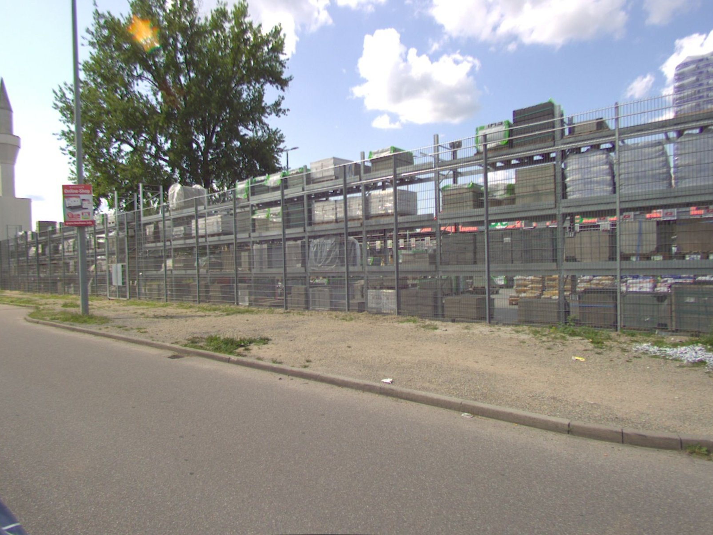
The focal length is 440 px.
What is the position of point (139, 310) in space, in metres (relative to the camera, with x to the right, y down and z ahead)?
(-7.90, 1.52, 15.71)

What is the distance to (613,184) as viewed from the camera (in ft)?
29.4

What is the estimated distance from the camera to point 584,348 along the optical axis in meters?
6.79

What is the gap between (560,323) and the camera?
26.8 feet

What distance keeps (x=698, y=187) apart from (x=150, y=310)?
1541 cm

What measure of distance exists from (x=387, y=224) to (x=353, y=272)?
1.59 metres

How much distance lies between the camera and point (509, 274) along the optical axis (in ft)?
32.9

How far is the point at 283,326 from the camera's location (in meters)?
10.4

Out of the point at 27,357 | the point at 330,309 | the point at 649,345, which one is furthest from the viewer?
the point at 330,309

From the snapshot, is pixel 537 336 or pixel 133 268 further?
pixel 133 268

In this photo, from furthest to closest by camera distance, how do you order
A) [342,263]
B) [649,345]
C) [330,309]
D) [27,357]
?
[330,309] > [342,263] > [27,357] > [649,345]

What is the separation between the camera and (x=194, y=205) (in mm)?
16782

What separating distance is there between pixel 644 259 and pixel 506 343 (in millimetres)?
3384

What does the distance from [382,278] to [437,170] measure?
298cm

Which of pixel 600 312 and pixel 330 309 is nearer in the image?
pixel 600 312

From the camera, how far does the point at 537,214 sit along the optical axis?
9210mm

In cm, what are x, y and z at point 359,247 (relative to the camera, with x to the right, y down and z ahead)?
(6, -53, 1198)

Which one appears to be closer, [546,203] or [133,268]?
[546,203]

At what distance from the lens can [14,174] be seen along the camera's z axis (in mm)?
59459

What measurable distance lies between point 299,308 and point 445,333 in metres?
6.61

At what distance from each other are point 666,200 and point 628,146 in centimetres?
124

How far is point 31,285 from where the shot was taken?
30.1 metres

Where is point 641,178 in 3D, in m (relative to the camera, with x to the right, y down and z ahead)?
(5.29, -1.62, 8.67)
